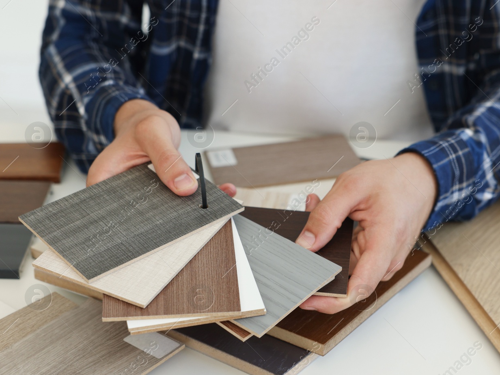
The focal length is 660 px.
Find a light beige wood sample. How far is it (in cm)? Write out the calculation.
Location: (139, 271)
Endpoints: (34, 266), (229, 218)
Span in the image = sqrt((229 - 34)^2 + (266 - 218)^2) = 201 px
True span: about 12.3 cm
Depth = focal length * true span / span in the image = 660 * 12.3 / 201 = 40.4 cm
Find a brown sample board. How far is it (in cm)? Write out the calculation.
Location: (349, 317)
Endpoints: (289, 342), (429, 264)
Span in the image = sqrt((429 - 289)^2 + (342 - 264)^2) = 160 px
True span: about 10.9 cm
Depth = focal length * true span / span in the image = 660 * 10.9 / 160 = 45.0 cm
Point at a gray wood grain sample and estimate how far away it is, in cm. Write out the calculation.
Location: (122, 220)
Endpoints: (35, 233), (237, 202)
Span in the image = sqrt((237 - 35)^2 + (233 - 202)^2) = 204 px
True span: about 13.6 cm
Depth = focal length * true span / span in the image = 660 * 13.6 / 204 = 44.0 cm
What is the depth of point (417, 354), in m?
0.45
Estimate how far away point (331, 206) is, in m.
0.46
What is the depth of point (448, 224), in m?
0.58
